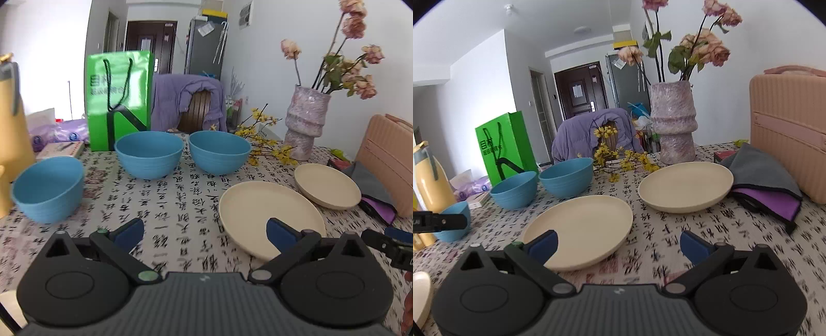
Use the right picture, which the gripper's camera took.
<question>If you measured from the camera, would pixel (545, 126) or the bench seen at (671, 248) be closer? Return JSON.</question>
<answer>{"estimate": "bench seen at (671, 248)"}</answer>
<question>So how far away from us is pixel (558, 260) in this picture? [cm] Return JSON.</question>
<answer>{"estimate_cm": 27.6}</answer>
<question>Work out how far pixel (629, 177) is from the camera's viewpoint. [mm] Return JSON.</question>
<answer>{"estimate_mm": 533}</answer>
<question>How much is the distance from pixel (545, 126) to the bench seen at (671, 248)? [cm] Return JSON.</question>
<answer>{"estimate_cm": 397.1}</answer>
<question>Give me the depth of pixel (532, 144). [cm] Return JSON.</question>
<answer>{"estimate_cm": 293.0}</answer>
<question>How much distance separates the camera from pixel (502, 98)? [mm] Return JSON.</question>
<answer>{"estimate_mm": 2310}</answer>
